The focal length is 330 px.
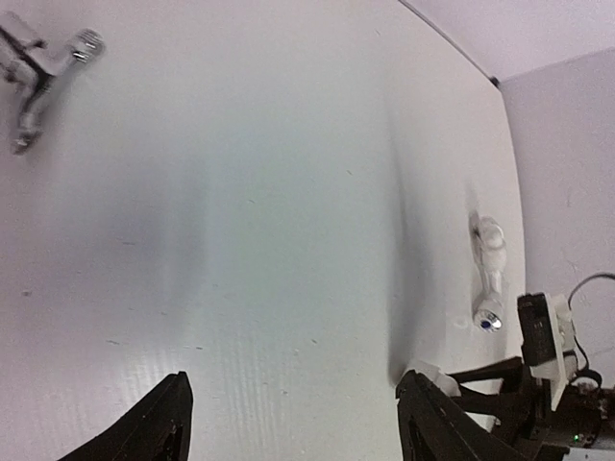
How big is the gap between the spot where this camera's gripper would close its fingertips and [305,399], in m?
0.15

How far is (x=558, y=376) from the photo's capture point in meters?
0.17

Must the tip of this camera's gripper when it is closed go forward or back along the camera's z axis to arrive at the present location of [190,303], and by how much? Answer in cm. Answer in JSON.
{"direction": "forward", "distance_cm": 8.5}

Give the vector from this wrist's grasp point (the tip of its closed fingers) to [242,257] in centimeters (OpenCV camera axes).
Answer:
(-3.6, -3.1, 10.8)

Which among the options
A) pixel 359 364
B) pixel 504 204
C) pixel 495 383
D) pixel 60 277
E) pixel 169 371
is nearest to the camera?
pixel 60 277

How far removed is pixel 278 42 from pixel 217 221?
15.5cm

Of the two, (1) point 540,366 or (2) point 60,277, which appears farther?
(1) point 540,366

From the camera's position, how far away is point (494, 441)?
0.05 meters

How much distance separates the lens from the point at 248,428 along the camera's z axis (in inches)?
7.42

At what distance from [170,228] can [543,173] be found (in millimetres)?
719

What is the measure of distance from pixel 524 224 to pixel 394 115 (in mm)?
488

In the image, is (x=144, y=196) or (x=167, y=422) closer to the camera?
(x=167, y=422)

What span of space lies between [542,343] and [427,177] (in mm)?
215

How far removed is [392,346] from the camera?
11.07 inches

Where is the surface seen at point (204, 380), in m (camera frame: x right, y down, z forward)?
(-0.057, 0.094, 0.176)

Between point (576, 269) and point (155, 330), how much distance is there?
72.8 centimetres

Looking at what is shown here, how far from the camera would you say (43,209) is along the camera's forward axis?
0.13 m

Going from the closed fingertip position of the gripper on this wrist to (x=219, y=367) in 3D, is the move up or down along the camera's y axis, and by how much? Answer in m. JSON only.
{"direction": "down", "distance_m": 0.036}

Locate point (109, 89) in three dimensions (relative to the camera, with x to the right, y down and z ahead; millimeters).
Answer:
(-111, -79, 158)

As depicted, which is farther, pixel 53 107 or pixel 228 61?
pixel 228 61

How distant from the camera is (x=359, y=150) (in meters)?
0.28

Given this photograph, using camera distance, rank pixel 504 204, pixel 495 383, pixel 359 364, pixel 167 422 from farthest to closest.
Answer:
pixel 504 204, pixel 495 383, pixel 359 364, pixel 167 422

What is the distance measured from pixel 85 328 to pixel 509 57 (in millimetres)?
805

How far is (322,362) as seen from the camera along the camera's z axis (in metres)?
0.23

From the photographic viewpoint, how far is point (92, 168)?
0.15 meters

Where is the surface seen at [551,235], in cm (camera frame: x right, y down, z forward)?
(52.8, 2.3, 54.7)

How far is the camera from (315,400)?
8.78 inches
